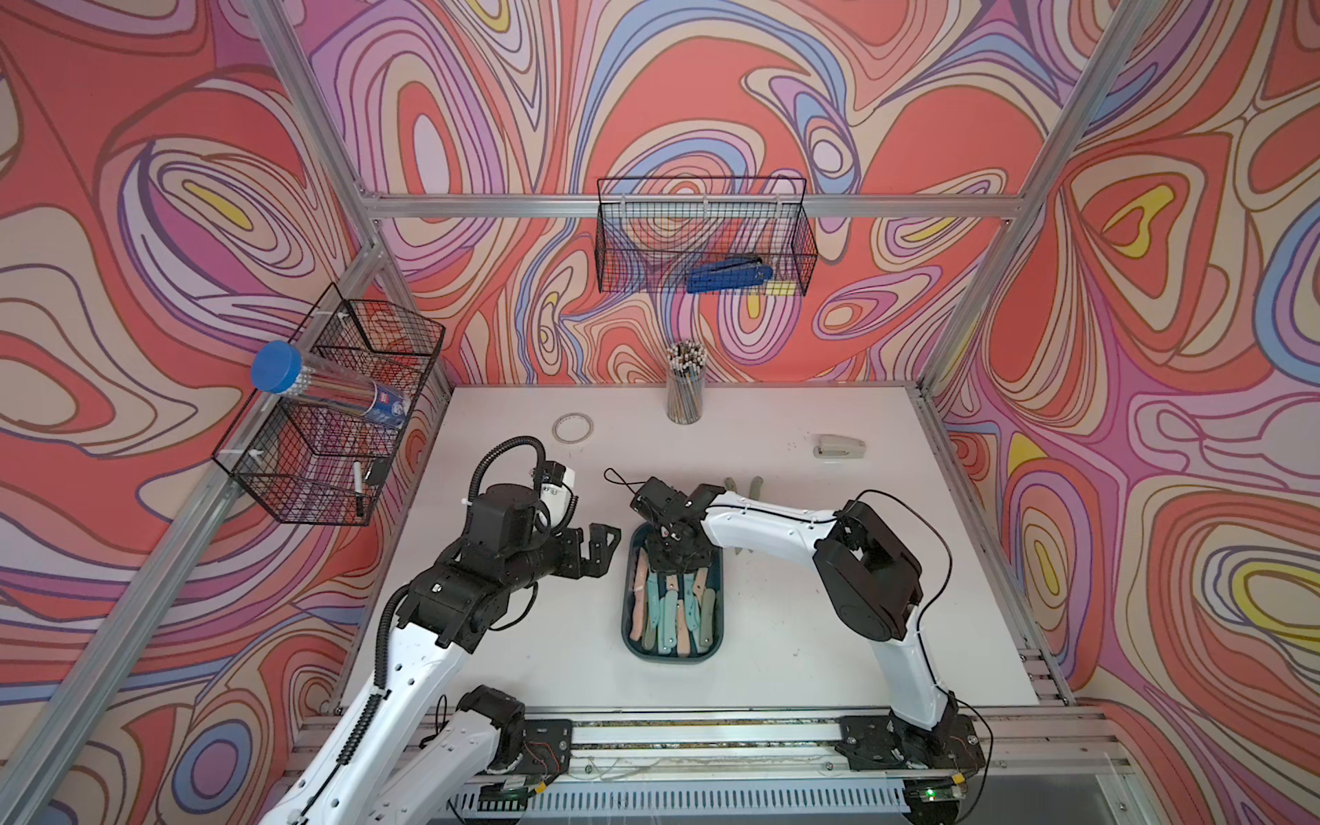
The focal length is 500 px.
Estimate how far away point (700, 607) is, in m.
0.872
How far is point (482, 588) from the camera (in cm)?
50.0
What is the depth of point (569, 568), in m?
0.635
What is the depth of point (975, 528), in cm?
101.1
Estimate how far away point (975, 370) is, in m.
1.090
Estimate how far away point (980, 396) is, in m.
1.074
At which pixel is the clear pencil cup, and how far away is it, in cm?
(686, 361), 102.3 cm
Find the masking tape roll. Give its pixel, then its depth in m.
(592, 427), 1.147 m
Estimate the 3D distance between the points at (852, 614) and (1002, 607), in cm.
54.3
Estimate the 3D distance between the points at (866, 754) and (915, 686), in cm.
21.5
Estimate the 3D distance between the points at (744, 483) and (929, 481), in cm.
39.1
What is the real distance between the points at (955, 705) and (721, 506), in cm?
40.6
